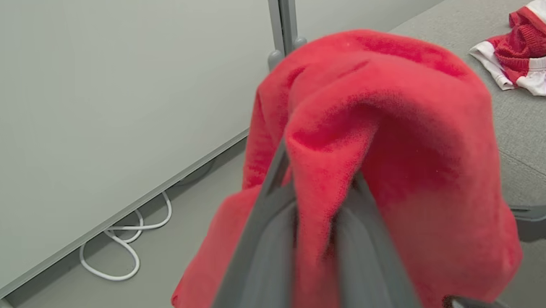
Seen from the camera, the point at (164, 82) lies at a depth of 660 mm.
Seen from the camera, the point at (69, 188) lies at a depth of 654 mm.
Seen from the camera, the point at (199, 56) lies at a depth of 676 mm.
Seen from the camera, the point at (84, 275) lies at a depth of 753 mm.
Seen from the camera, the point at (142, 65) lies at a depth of 618 mm.
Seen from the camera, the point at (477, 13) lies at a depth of 537 mm.
